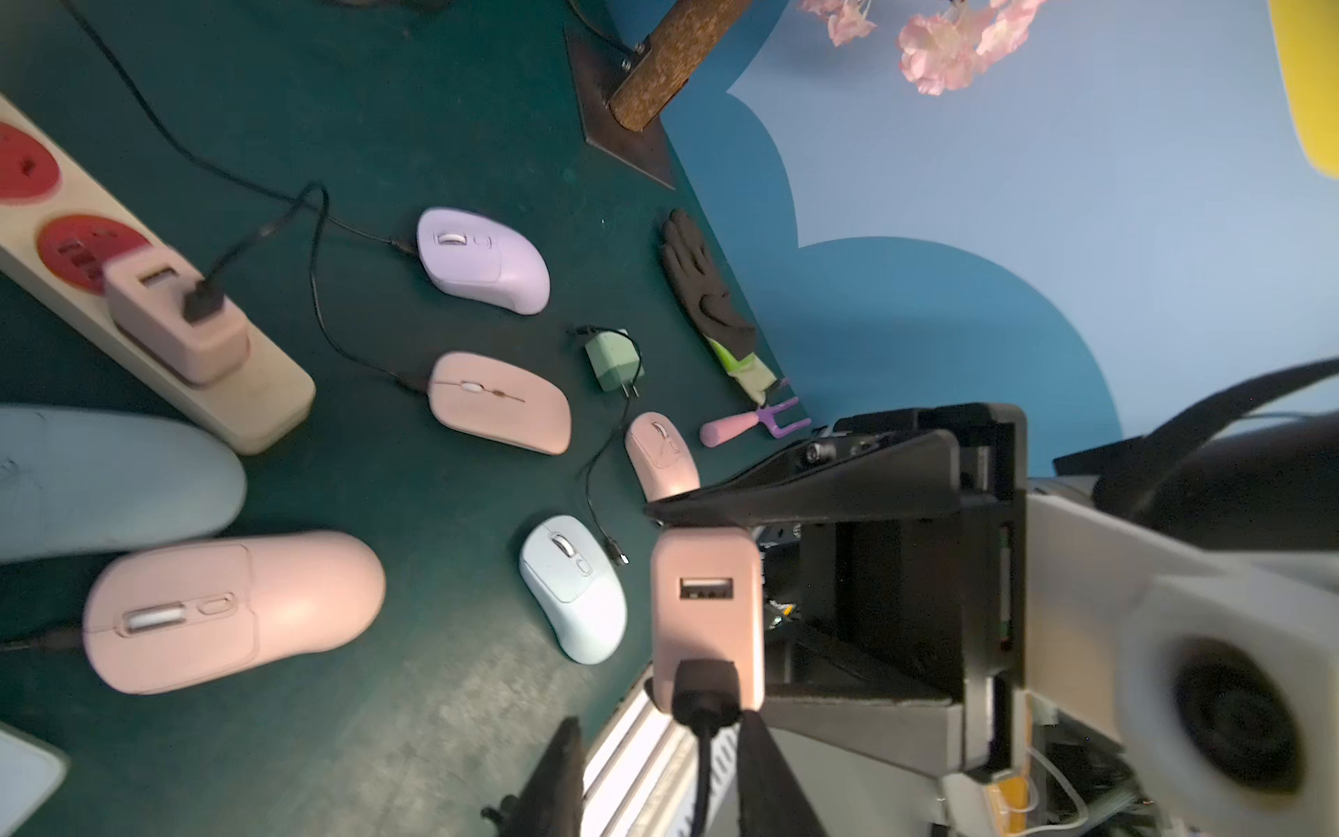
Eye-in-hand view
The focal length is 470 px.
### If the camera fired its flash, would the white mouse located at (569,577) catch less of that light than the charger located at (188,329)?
yes

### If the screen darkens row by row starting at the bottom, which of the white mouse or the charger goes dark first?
the white mouse

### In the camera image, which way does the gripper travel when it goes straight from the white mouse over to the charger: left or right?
left

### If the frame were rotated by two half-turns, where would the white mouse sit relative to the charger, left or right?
right

